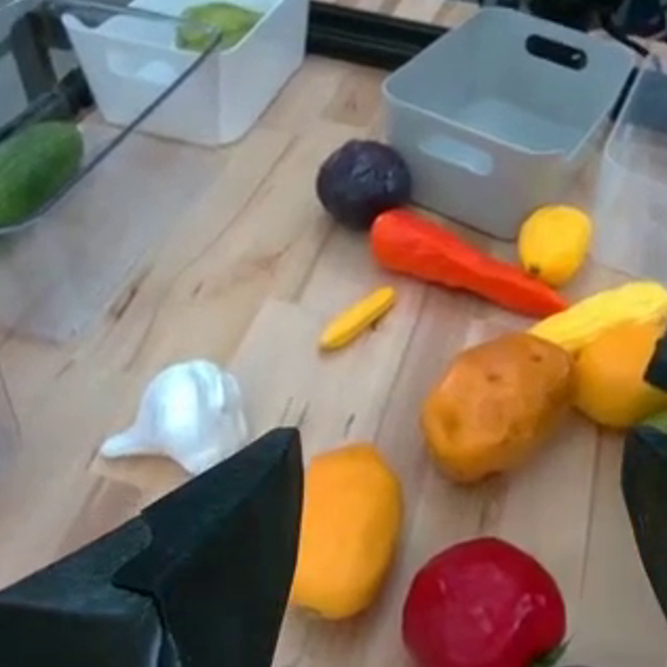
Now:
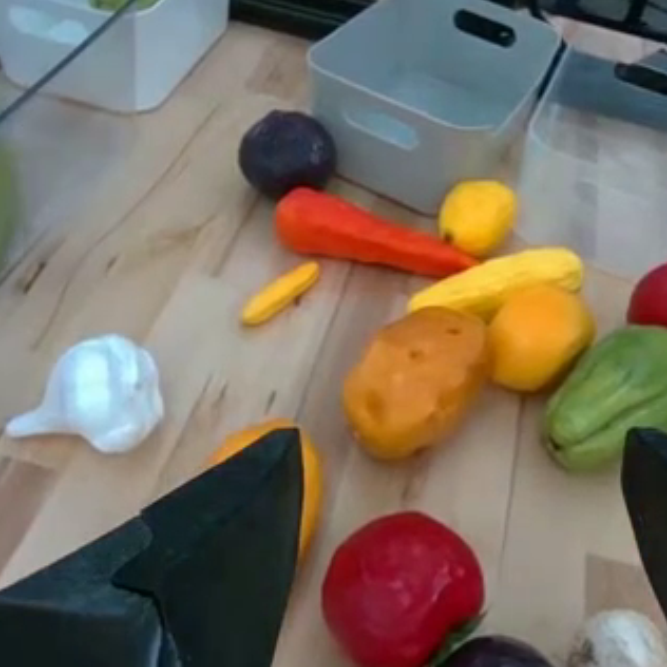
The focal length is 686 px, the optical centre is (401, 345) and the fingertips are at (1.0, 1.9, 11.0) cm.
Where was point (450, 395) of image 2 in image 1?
[527, 420]
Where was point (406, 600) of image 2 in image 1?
[487, 627]
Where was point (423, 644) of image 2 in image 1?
out of view
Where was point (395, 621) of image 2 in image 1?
[477, 648]
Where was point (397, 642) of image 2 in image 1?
out of view
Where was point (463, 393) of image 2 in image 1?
[540, 419]
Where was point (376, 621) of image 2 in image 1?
[458, 648]
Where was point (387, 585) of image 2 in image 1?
[467, 611]
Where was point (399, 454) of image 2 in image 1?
[474, 477]
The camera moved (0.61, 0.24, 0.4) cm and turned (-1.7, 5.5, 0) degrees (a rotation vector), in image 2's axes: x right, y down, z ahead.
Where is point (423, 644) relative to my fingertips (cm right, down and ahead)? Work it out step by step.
Same point in image 1: out of view, so can't triangulate
Estimated depth ≈ 25.9 cm
Right of the camera = (x − centre x) × depth / focal length = (423 − 401) × 25.9 / 686 = 0.8 cm
Down from the camera = (y − centre y) × depth / focal length = (644 − 345) × 25.9 / 686 = 11.3 cm
Offset = (right, down, depth) − fingertips = (0.8, 11.3, 25.9) − (1.0, 1.9, 11.0) = (-0.2, 9.4, 14.9) cm
Would closing now pinch that exact spot? no
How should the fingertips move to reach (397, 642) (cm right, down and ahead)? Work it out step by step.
Same point in image 1: out of view, so can't triangulate
Estimated depth ≈ 25.7 cm
Right of the camera = (x − centre x) × depth / focal length = (397 − 401) × 25.7 / 686 = -0.1 cm
Down from the camera = (y − centre y) × depth / focal length = (642 − 345) × 25.7 / 686 = 11.1 cm
Offset = (right, down, depth) − fingertips = (-0.1, 11.1, 25.7) − (1.0, 1.9, 11.0) = (-1.1, 9.2, 14.7) cm
Would closing now pinch that exact spot? no
